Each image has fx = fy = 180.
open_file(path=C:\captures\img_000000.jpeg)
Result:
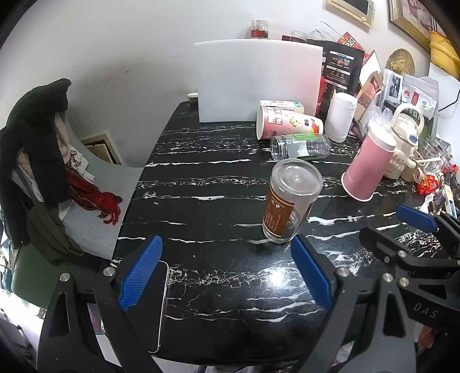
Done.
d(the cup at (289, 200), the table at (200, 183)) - 20.8 cm
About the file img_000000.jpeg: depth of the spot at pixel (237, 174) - 35.8 cm
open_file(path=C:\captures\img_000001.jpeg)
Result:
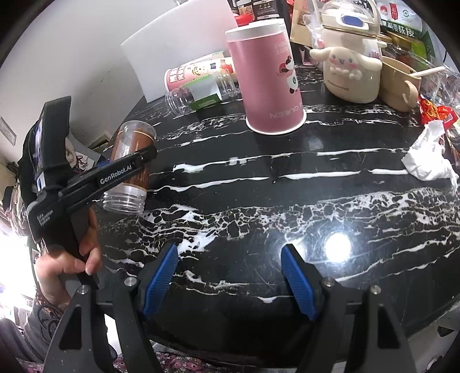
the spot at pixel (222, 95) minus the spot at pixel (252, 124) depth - 5.5 cm
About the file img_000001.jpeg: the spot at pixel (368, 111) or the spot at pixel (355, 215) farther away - the spot at pixel (368, 111)
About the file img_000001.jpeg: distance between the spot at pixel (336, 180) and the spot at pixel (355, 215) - 4.1 cm
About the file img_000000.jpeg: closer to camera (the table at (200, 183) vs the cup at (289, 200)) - the cup
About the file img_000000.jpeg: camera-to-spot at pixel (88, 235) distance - 55.4 cm
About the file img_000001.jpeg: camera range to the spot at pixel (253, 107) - 19.4 cm
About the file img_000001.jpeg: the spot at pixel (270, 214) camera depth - 16.2 cm
